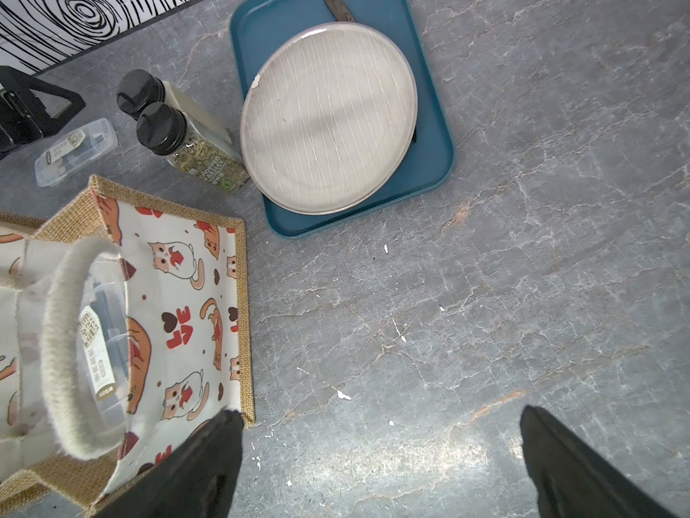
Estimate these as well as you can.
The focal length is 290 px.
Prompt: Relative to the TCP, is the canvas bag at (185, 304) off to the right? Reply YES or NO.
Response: NO

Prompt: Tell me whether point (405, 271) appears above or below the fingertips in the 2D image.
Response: above

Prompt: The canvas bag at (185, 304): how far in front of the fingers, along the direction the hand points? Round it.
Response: 14 centimetres

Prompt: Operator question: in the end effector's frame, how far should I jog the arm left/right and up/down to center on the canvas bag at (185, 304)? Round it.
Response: 17 centimetres left / 6 centimetres down

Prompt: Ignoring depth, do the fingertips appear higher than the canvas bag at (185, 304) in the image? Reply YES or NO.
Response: NO

